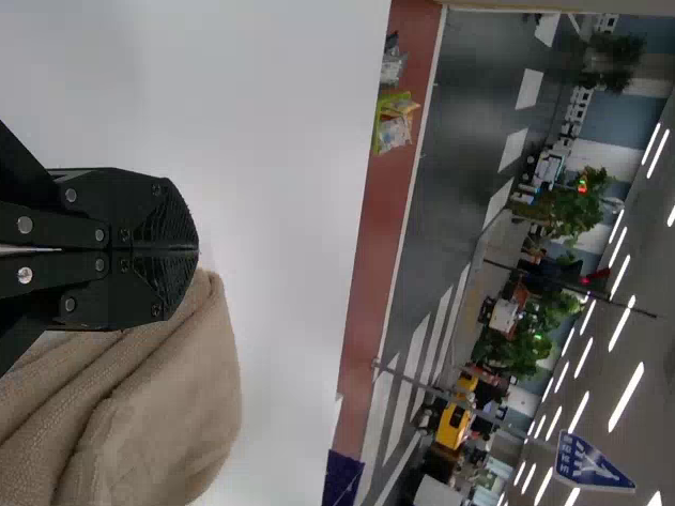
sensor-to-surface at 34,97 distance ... 0.21 meters.
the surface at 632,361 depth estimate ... 6.48 meters.
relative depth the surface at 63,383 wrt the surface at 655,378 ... -5.10 meters.
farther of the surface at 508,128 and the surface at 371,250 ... The surface at 508,128.
